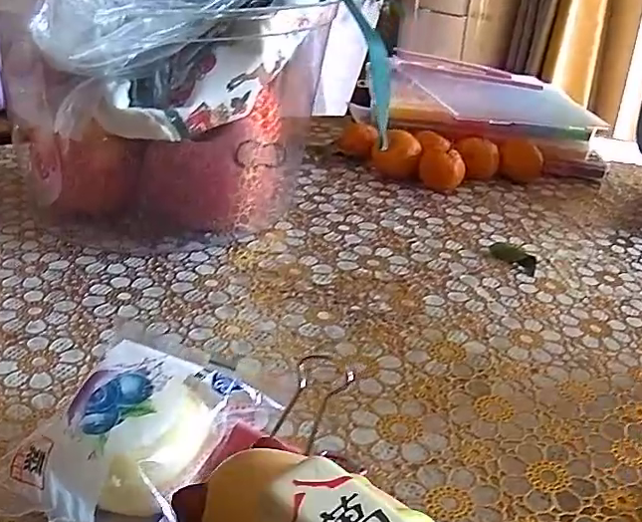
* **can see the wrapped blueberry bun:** yes
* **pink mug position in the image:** pink mug not found
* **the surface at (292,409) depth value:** 32.2 cm
